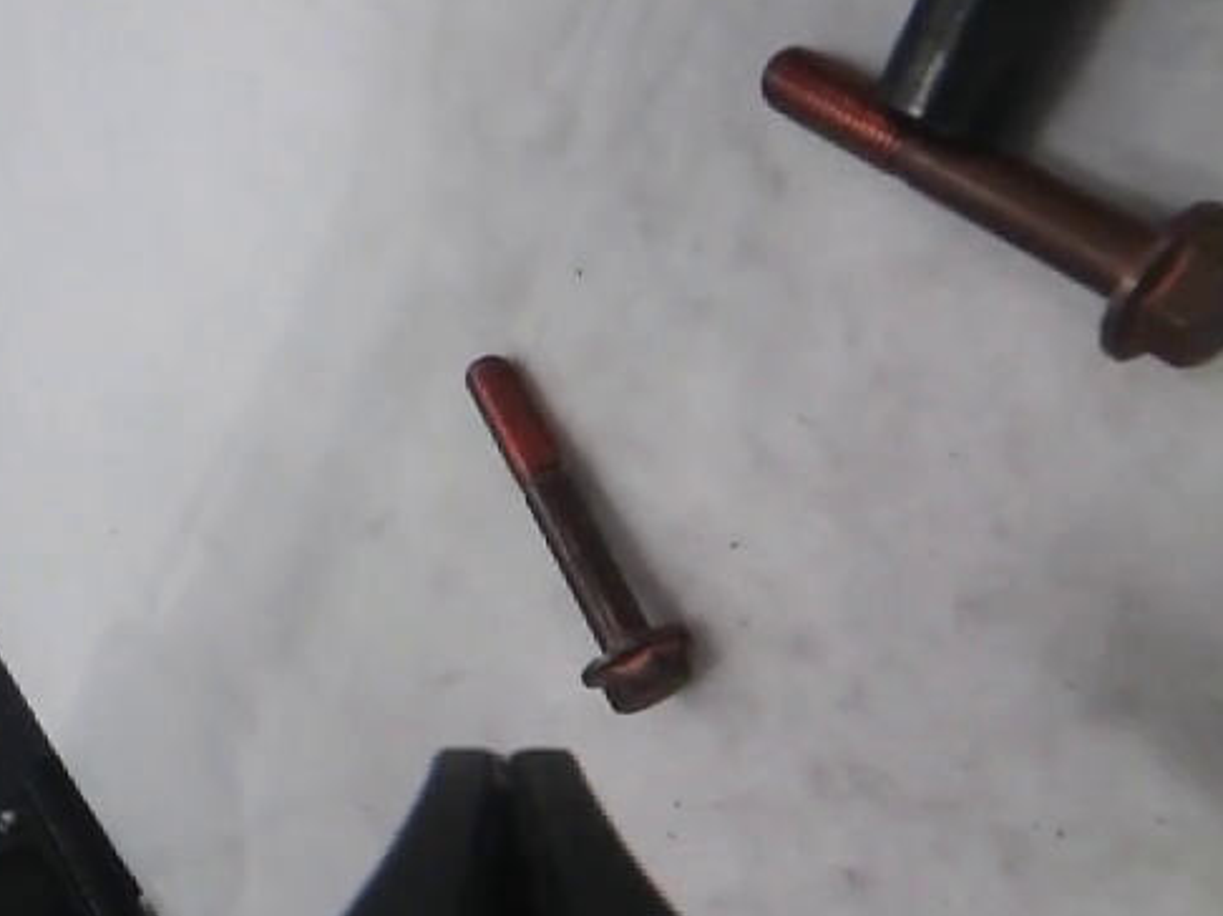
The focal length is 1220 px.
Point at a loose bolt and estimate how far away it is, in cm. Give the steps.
Location: (575, 542)
Endpoints: (473, 402), (663, 698)
Size in pixels = √((663 - 473)² + (698 - 402)²) = 352 px
True size ≈ 6.9 cm
Distance from the camera = focal length · true size / size in pixels = 1220 · 6.9 / 352 = 23.9 cm
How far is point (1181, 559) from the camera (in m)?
0.16
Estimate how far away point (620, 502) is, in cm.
22.8
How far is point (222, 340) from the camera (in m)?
0.32
